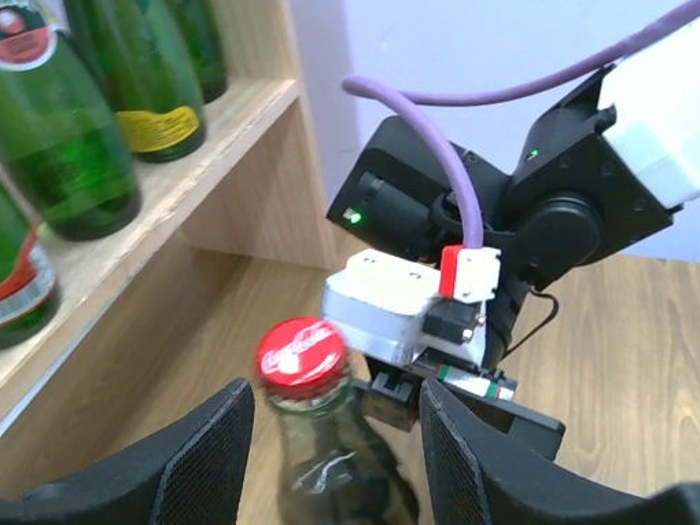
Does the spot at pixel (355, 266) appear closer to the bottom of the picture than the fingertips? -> No.
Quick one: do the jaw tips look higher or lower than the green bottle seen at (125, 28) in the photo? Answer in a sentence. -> The jaw tips are lower in the photo.
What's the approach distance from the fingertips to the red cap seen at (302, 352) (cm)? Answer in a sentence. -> To be level with the red cap seen at (302, 352), the gripper must still advance 0.8 cm.
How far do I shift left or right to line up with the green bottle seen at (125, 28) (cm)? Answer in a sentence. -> With respect to the gripper tips, the lateral displacement of the green bottle seen at (125, 28) is 13.3 cm left.
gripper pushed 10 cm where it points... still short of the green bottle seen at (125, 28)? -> yes
